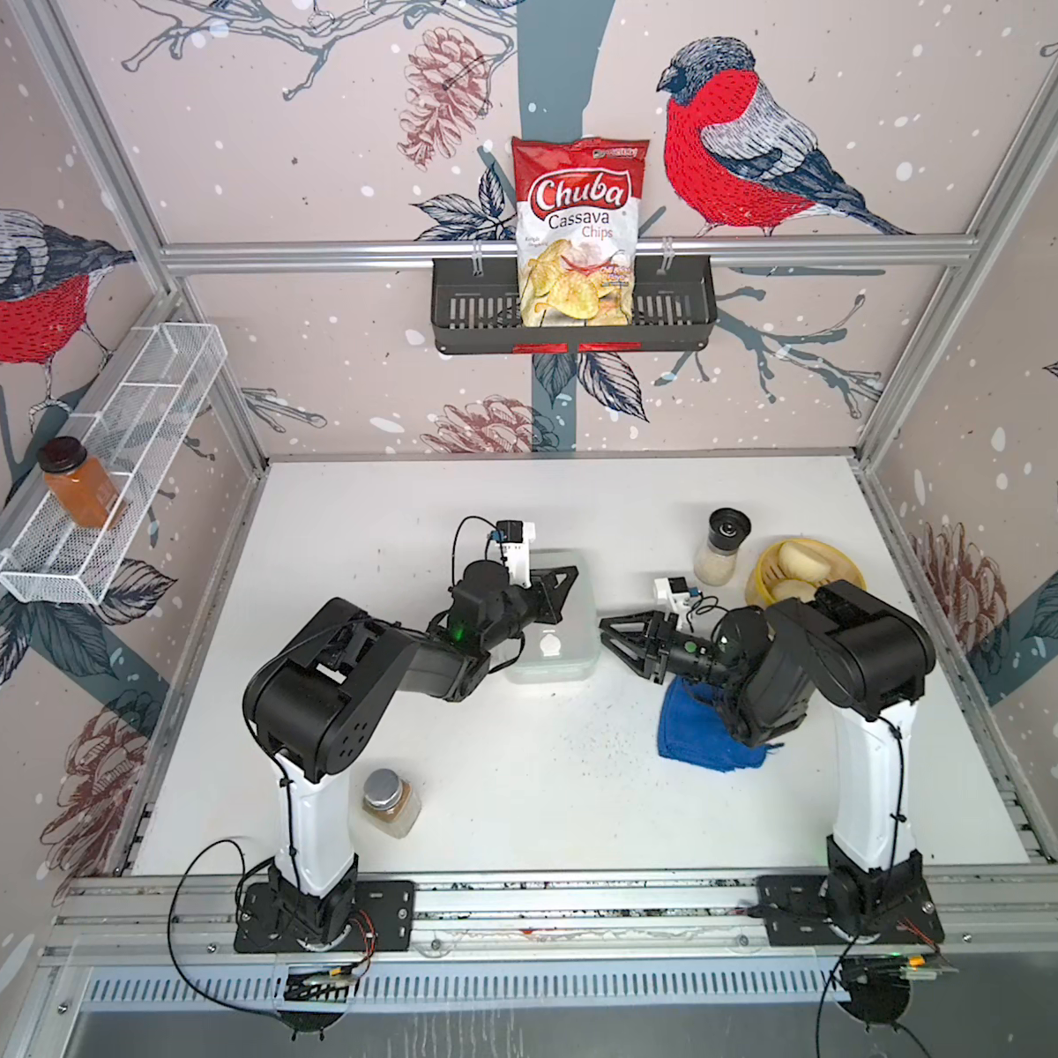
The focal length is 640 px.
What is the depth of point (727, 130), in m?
0.86
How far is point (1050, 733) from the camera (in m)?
0.85
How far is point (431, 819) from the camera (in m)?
0.82
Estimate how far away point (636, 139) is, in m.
0.86
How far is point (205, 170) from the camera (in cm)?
87.9
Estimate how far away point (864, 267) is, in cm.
101.6
